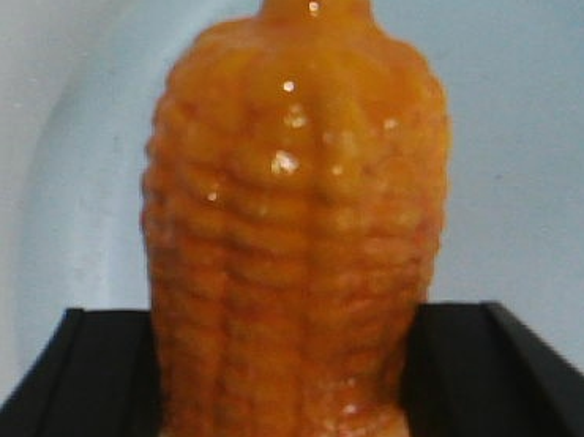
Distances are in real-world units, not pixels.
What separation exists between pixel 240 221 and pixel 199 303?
0.044ft

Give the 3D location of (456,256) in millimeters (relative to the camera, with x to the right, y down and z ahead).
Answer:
(37, 8, 179)

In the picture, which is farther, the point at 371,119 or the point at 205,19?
the point at 205,19

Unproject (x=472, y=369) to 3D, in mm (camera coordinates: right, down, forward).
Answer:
(23, 19, 100)

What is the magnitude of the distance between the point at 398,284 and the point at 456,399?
0.055ft

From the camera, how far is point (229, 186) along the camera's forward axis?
0.095 meters

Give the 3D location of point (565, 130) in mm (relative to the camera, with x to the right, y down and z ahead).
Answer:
(61, -20, 174)

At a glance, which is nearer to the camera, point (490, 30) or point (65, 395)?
point (65, 395)

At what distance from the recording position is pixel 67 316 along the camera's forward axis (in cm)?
10.7

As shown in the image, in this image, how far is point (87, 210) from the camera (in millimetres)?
189

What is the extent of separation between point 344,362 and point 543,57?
10.0cm

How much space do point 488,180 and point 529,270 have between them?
0.87 inches

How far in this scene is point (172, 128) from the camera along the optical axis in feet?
0.326

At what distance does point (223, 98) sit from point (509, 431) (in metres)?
0.051

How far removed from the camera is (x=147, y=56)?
0.600 ft

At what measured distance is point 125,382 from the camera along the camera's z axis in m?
0.094

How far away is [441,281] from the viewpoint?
180mm

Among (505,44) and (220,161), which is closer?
(220,161)

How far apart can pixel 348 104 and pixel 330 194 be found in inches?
0.44

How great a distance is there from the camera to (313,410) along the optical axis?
4.14 inches

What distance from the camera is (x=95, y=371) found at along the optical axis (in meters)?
0.096
